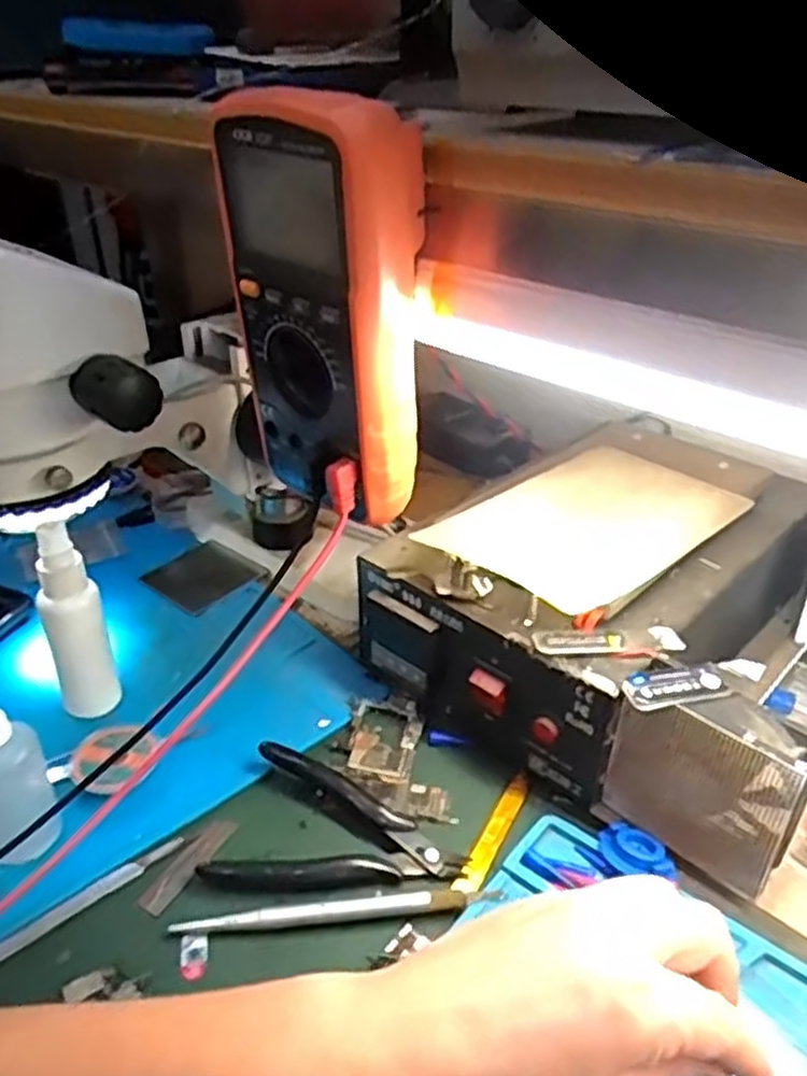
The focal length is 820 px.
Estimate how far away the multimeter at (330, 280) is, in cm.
36.4
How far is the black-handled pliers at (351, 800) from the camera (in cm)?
40.3
